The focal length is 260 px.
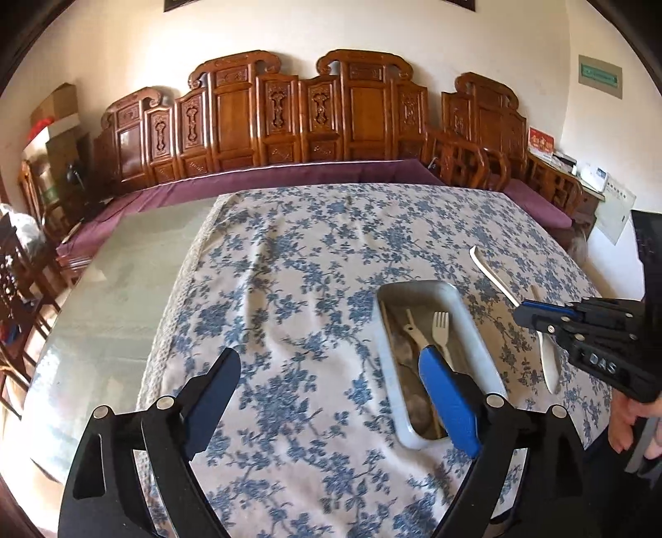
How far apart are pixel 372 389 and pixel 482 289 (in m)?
0.279

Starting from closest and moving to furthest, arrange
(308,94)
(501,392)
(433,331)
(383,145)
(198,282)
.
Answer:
(501,392), (433,331), (198,282), (308,94), (383,145)

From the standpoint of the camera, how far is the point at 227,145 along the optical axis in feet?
3.742

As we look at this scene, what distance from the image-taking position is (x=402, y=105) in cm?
109.8

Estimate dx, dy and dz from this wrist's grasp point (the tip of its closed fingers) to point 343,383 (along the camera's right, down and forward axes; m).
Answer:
(0.015, 0.087, 0.159)

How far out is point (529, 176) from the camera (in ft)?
3.981

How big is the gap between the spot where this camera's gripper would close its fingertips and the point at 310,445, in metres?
0.173

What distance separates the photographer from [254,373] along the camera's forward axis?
29.4cm

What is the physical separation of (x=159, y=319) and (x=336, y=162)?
1.103m

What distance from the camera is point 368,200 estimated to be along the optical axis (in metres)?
0.631

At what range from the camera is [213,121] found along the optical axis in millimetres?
1060

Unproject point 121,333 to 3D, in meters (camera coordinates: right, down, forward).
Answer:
(-0.362, 0.090, 0.322)

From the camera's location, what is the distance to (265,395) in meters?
0.275

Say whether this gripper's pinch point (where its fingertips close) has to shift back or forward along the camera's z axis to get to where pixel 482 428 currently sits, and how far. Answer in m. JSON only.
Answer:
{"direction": "back", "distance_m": 0.068}

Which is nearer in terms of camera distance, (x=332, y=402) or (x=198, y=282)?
(x=332, y=402)

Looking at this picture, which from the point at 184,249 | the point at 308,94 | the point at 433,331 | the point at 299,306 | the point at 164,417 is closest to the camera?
the point at 164,417

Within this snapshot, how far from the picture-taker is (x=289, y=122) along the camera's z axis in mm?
1117

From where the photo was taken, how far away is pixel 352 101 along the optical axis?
3.547 feet

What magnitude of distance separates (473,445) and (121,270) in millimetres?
658

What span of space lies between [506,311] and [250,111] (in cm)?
137.2

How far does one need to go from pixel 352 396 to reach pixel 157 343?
0.971ft

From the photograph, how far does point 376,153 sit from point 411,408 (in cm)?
129.6

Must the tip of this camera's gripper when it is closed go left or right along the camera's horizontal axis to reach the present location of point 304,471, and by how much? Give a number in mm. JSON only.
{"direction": "left", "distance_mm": 27}

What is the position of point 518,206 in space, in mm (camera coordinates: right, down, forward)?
(660, -263, 689)

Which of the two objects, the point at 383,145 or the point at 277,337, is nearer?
the point at 277,337

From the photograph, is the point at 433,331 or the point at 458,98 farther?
the point at 458,98

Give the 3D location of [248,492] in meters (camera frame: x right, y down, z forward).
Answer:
(-0.086, 0.220, 0.187)
